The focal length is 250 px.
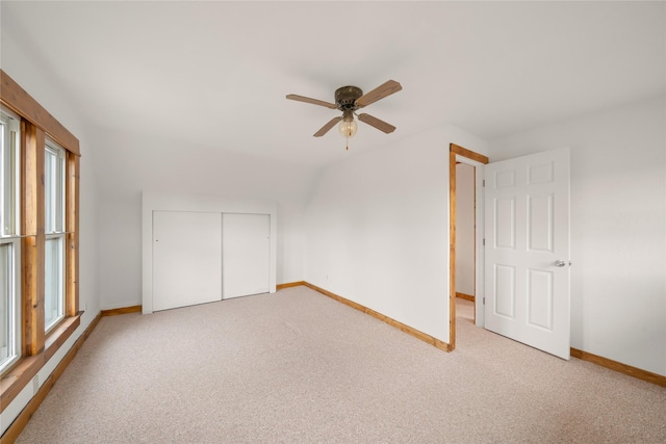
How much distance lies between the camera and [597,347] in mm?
2330

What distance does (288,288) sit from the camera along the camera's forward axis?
16.5 feet

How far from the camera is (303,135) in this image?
2.98 meters

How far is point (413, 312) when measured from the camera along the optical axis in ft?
9.62

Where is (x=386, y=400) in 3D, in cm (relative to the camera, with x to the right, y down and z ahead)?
(39, 130, 183)

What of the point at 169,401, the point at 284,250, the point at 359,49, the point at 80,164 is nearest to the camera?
the point at 359,49

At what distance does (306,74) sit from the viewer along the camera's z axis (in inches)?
69.2

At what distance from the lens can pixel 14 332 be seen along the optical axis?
5.27ft

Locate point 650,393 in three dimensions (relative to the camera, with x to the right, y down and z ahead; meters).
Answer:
(2.42, 1.31, 1.92)

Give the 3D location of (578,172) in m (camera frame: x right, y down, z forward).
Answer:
(2.40, -0.49, 2.47)

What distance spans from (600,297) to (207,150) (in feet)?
15.3

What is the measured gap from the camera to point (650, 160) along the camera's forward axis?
211 cm

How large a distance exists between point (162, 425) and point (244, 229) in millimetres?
3161

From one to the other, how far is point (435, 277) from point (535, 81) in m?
1.87

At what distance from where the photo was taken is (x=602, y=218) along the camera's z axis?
2330mm

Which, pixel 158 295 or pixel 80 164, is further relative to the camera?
pixel 158 295

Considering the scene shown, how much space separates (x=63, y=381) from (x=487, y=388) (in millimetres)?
3345

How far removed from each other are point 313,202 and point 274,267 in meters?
1.46

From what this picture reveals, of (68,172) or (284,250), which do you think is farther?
(284,250)

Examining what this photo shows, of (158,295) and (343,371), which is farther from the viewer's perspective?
(158,295)

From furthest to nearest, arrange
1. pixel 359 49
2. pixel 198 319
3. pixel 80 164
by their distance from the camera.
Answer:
1. pixel 198 319
2. pixel 80 164
3. pixel 359 49

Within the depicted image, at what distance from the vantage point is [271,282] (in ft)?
15.5

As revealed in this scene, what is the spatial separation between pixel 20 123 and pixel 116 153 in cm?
169
